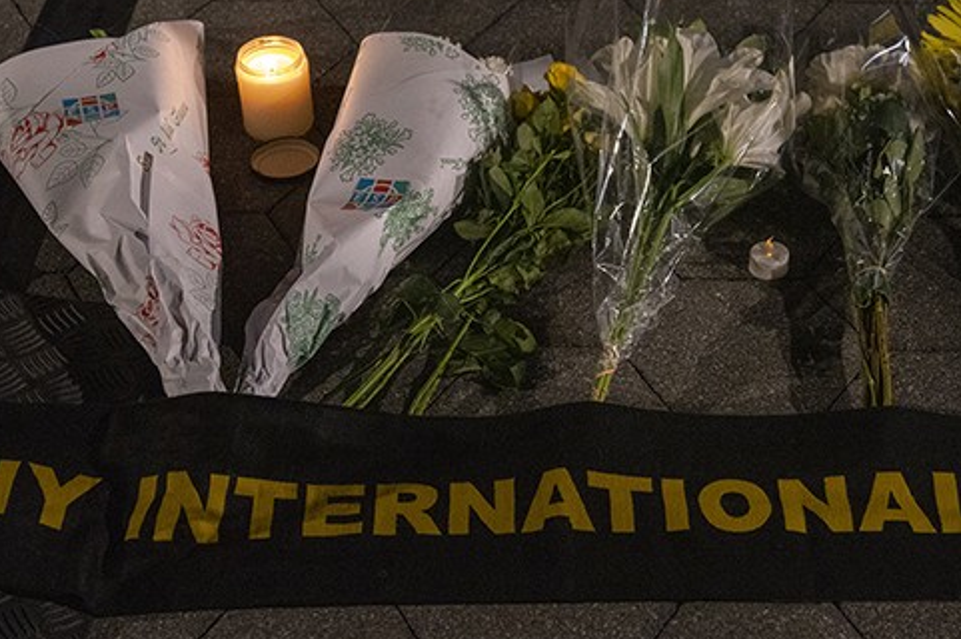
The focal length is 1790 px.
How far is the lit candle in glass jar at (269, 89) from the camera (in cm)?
228.7
